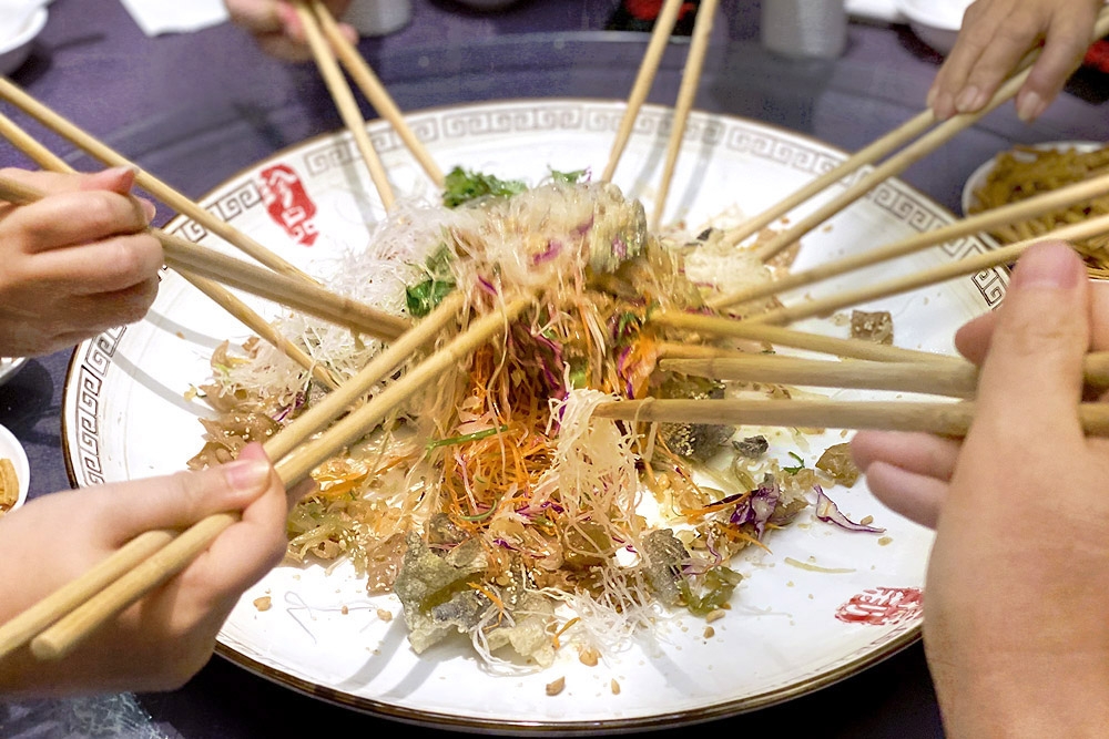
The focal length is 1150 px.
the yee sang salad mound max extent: 37.4 centimetres
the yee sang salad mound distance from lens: 64.8 centimetres
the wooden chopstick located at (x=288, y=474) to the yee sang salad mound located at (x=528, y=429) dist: 22.2 centimetres
